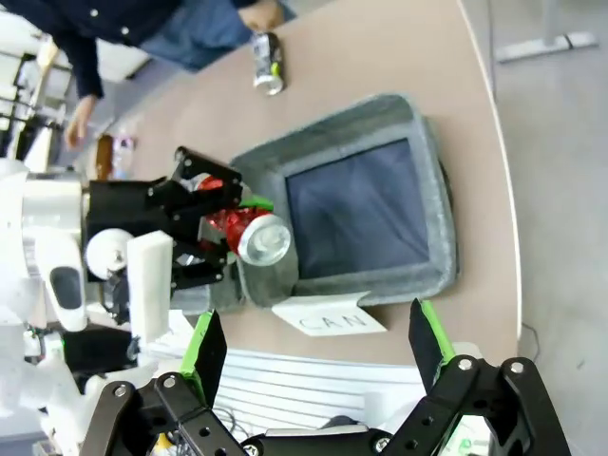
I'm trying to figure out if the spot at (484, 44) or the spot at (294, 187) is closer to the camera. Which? the spot at (294, 187)
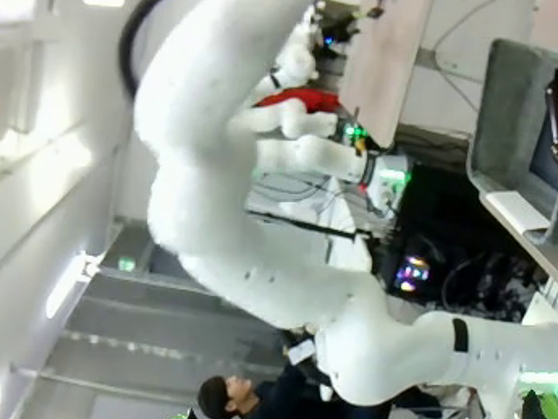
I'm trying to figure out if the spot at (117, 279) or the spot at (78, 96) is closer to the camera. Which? the spot at (78, 96)
